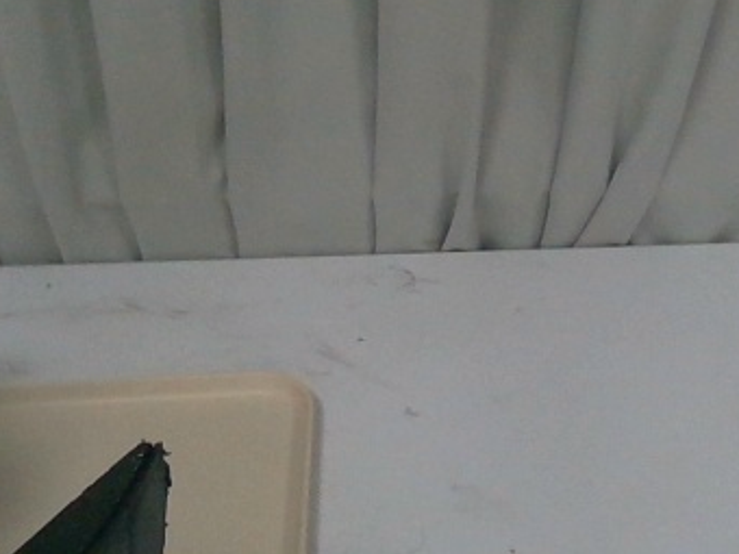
Input: Who's closer to the camera, the plate at pixel x=48, y=485 or pixel x=366, y=129?
Output: the plate at pixel x=48, y=485
Input: Pixel x=553, y=318 is how far from the camera? Measure in cm. A rough figure will do.
Output: approximately 58 centimetres
Input: What depth would a depth sensor at the camera report for pixel x=550, y=250? Measure in cm. A rough figure will do.
Output: approximately 65 centimetres
Input: How far does the camera sit from pixel x=622, y=170? Measure in cm. A rough figure will do.
Output: approximately 59 centimetres
Input: Need depth of pixel x=318, y=18 from the camera. Measure in cm. A rough figure will do.
Output: approximately 53 centimetres
